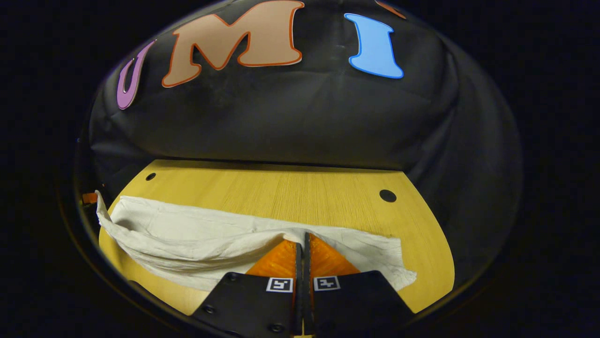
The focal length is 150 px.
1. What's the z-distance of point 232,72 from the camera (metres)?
roughly 0.23 metres
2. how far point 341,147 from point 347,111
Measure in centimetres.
roughly 11 centimetres
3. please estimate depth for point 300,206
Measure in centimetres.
roughly 33 centimetres
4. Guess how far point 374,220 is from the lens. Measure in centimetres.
roughly 29 centimetres
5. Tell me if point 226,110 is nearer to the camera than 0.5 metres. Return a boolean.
true
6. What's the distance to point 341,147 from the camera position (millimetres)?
roughly 372 millimetres
